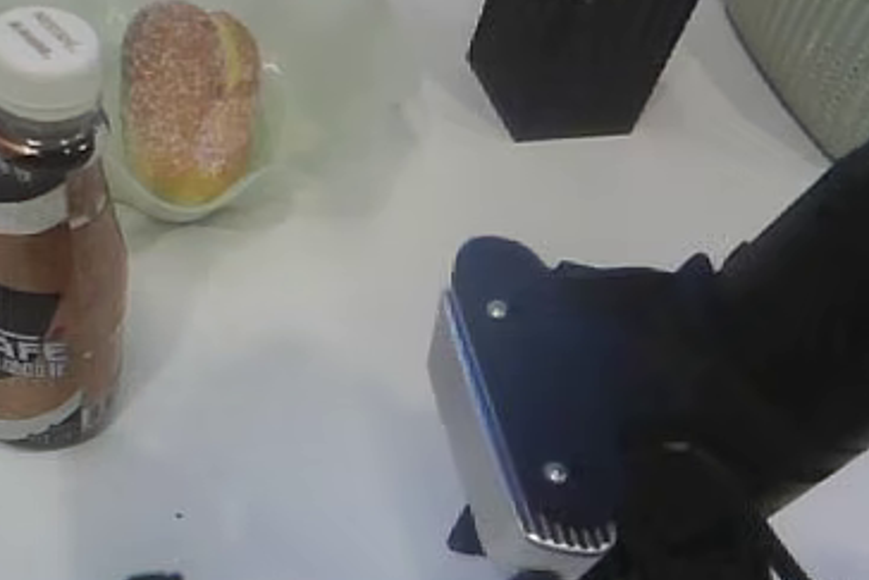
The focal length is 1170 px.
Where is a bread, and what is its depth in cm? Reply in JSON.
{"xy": [187, 58], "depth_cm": 49.6}
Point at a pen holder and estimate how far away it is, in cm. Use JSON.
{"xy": [578, 27], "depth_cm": 55.6}
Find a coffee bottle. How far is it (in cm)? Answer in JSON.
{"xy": [39, 261], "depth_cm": 36.2}
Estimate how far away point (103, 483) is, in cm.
43.0
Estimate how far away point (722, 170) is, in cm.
62.2
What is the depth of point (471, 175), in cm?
58.3
